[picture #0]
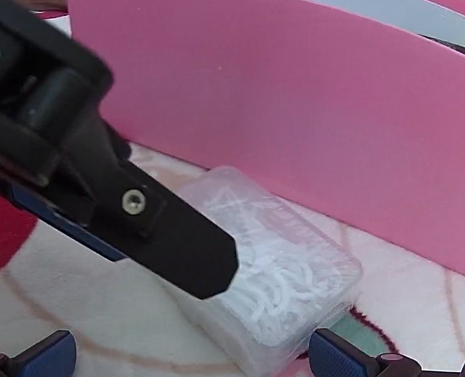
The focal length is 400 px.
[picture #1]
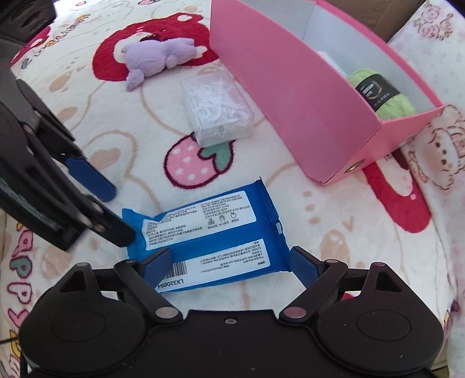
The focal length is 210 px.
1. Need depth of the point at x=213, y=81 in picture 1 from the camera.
The point at x=213, y=81 in picture 1 sits about 218 millimeters away.
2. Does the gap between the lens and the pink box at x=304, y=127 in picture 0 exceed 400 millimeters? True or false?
false
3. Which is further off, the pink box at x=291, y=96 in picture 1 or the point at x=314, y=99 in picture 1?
The pink box at x=291, y=96 in picture 1 is farther.
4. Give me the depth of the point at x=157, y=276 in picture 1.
Roughly 111 millimeters from the viewpoint.
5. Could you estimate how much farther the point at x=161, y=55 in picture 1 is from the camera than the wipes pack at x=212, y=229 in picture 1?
Looks like 68 millimeters.
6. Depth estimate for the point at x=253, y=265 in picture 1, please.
Depth: 156 millimeters.
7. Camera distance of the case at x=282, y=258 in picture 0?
Its depth is about 155 millimeters.
